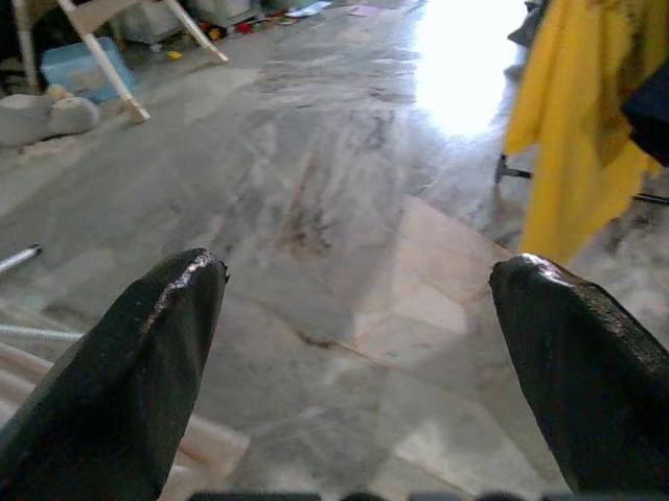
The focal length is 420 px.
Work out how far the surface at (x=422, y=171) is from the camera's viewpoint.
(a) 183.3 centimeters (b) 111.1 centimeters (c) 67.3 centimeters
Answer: b
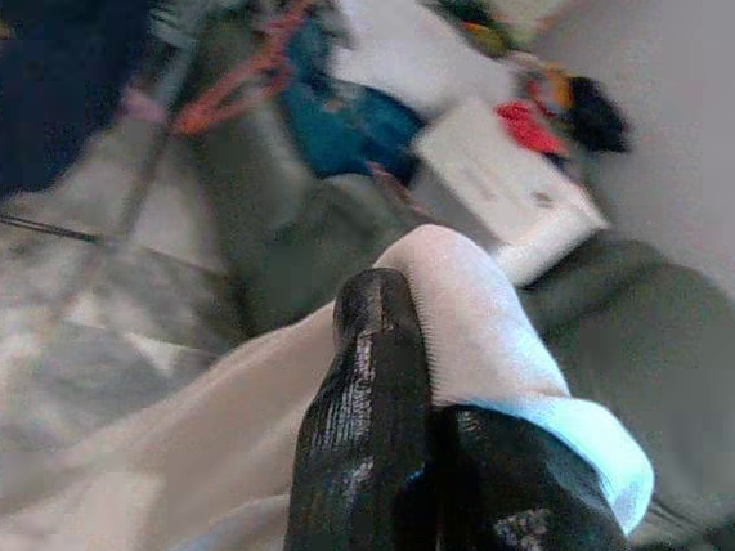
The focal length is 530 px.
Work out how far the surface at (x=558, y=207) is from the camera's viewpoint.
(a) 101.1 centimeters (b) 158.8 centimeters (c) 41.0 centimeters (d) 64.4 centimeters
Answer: a
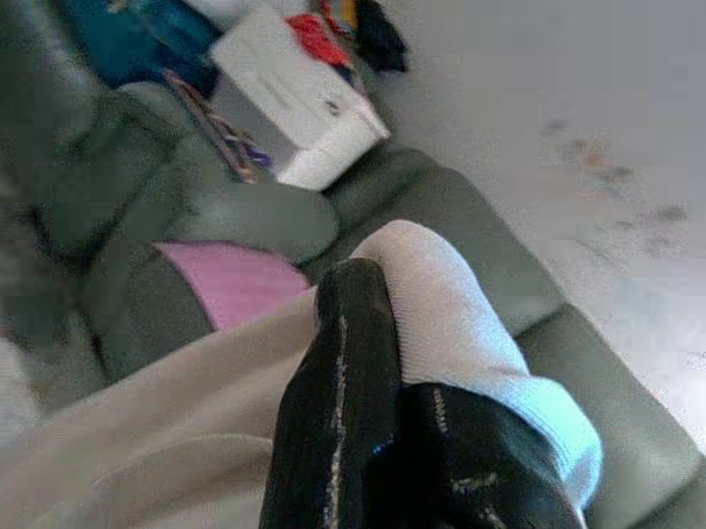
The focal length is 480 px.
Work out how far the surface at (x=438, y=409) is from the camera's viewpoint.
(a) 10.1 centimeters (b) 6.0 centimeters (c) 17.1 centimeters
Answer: b
